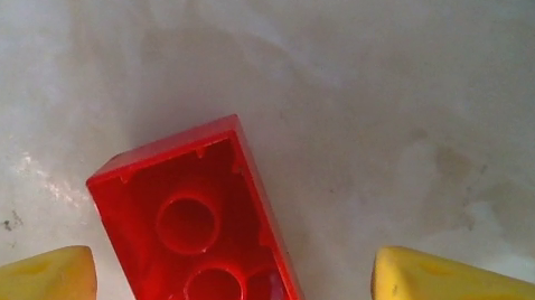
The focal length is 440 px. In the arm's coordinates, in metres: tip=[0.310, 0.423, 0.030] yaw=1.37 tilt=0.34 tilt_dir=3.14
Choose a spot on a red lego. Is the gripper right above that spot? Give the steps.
Red lego: pixel (182, 206)
Spot straight below the gripper: (234, 268)
Gap right in the picture ≈ -0.010 m
Gap up in the picture ≈ 0.014 m
Picture right, in the arm's axes = (cos(yaw), sin(yaw)) = (cos(1.37), sin(1.37)) = (0.199, 0.980)
Picture up, in the arm's axes = (-sin(yaw), cos(yaw)) = (-0.980, 0.199)
Move = gap right * picture right + gap up * picture up = -0.010 * (0.199, 0.980) + 0.014 * (-0.980, 0.199) = (-0.016, -0.007) m
Target = tip + move = (0.310, 0.423) + (-0.016, -0.007) = (0.294, 0.416) m
Distance to move = sqrt((-0.016)^2 + (-0.007)^2) = 0.017 m
Lined up (within 0.02 m)? 0.017 < 0.02, so yes
